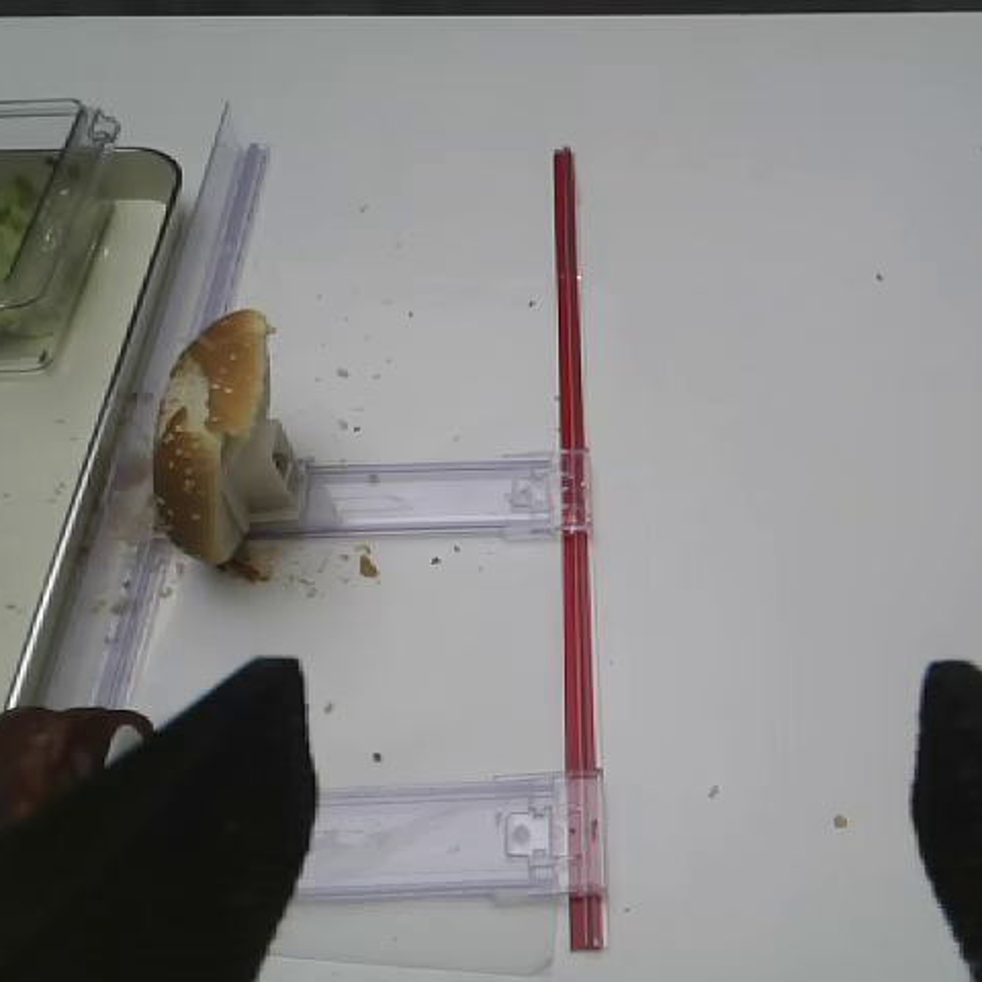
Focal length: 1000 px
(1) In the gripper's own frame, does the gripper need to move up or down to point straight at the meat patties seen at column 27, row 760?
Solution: down
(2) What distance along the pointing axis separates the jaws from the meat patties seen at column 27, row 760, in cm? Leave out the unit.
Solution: 12.7
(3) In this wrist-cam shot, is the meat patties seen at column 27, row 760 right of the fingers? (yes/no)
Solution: no
